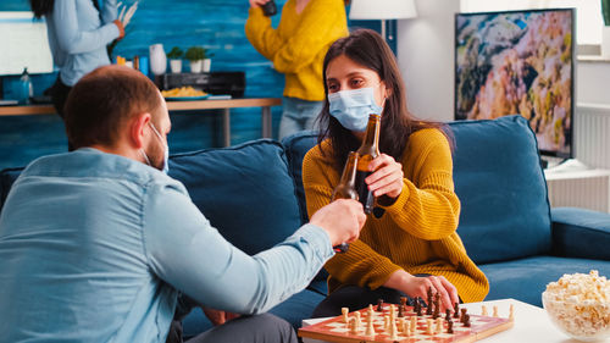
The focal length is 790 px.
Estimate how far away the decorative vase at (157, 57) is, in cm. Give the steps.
Opposite edges: (157, 43), (158, 75)
Actual span ≈ 23.4 cm
Span in pixels = √((158 - 157)² + (75 - 43)²) = 32 px
Depth = focal length × actual span / span in pixels = 790 × 23.4 / 32 = 577.7 cm
